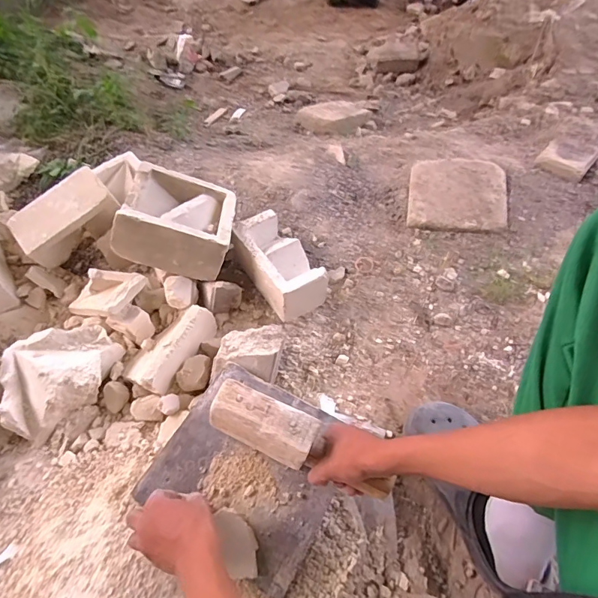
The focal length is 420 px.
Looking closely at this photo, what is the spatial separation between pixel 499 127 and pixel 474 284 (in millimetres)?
574

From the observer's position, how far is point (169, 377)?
704 millimetres

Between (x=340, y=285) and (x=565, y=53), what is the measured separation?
1117 millimetres

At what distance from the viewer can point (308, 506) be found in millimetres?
566

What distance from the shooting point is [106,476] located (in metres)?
0.618

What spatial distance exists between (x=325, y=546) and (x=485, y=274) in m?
0.590

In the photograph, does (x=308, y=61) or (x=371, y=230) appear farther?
(x=308, y=61)

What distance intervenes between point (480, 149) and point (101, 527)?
1.142 metres

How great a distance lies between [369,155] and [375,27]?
1.263 m

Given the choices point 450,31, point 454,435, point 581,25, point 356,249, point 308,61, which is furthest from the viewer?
point 308,61

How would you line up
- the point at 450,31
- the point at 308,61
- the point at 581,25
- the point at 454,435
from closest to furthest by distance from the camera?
1. the point at 454,435
2. the point at 581,25
3. the point at 450,31
4. the point at 308,61

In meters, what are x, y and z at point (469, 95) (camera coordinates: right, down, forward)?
(0.585, -0.698, 1.510)

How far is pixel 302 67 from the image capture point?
1.819 metres

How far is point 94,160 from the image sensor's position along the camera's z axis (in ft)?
3.520

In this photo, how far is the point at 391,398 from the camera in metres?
0.731

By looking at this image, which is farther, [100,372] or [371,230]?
[371,230]

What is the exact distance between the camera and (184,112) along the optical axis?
1552 mm

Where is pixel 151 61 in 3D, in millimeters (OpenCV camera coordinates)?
(-585, -937, 1696)

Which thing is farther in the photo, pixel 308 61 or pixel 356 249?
pixel 308 61

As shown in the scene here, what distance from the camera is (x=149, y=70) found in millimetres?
1699

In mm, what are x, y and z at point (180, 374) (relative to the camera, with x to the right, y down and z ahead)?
(-203, 130, 714)

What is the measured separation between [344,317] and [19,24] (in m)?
1.371

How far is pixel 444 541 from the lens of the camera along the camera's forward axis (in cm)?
60.4
